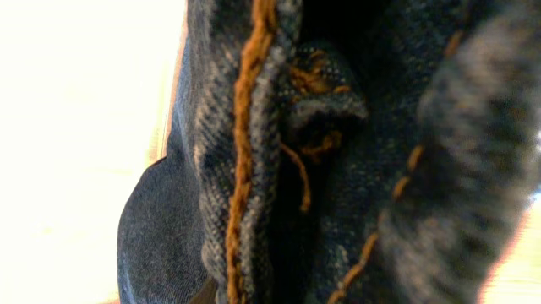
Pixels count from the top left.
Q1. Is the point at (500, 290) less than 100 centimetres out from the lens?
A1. Yes

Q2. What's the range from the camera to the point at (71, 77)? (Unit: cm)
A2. Roughly 32.2 centimetres

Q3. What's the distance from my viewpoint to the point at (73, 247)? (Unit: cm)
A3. Roughly 36.2 centimetres

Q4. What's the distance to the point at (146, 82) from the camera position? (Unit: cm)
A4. Roughly 33.5 centimetres

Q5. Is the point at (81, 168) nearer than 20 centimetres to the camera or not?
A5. No

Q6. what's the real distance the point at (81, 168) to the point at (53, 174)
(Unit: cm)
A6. Roughly 3.4 centimetres

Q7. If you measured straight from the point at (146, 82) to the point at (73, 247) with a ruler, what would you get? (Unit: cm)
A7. Roughly 24.2 centimetres

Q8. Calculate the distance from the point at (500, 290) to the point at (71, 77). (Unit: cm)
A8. Roughly 73.2 centimetres

